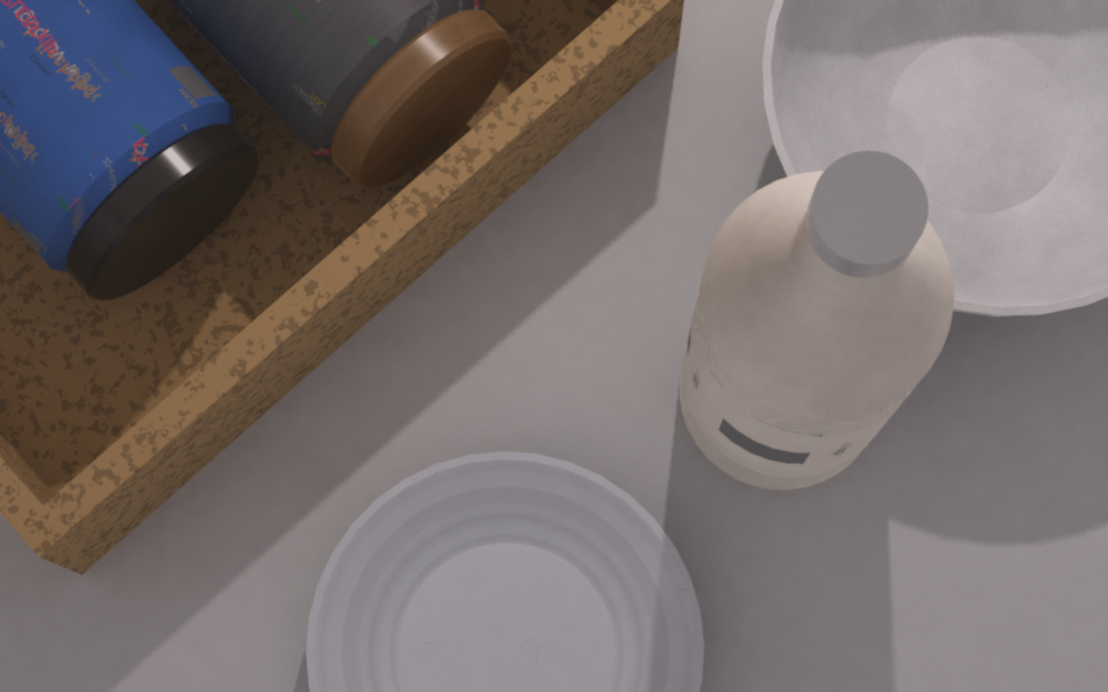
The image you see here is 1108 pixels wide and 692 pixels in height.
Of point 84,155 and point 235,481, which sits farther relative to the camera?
point 235,481

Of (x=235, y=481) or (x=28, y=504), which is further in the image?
(x=235, y=481)

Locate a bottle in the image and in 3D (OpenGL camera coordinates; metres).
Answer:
[814, 321], at (0.074, 0.007, -0.713)

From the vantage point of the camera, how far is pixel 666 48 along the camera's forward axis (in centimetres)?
95.2

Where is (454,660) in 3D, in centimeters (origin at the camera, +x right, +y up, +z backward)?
(-3.6, -11.5, -92.4)

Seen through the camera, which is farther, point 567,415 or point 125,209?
point 567,415

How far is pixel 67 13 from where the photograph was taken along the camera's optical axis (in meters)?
0.884

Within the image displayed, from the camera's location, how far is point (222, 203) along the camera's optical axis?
3.040 ft

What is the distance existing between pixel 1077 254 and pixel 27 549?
403 millimetres

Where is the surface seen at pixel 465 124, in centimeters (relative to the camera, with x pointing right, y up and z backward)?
(-3.3, 8.3, -94.4)

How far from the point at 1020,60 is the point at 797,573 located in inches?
8.40

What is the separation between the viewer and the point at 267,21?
2.901 ft

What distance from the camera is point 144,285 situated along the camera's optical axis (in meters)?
0.950

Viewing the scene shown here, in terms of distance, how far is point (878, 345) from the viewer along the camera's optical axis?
72.5cm

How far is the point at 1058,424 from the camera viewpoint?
37.01 inches

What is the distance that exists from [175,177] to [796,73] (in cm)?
23.1

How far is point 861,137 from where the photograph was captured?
3.125ft

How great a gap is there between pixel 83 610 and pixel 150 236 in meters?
0.145
